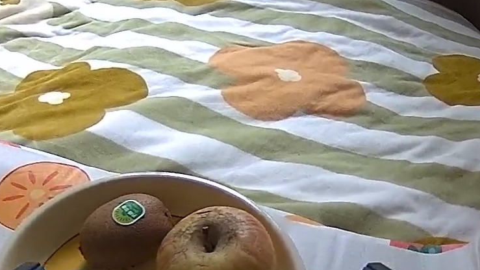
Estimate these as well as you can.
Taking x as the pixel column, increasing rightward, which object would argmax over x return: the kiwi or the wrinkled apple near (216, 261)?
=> The wrinkled apple.
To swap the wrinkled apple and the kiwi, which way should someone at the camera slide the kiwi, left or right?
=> Right.
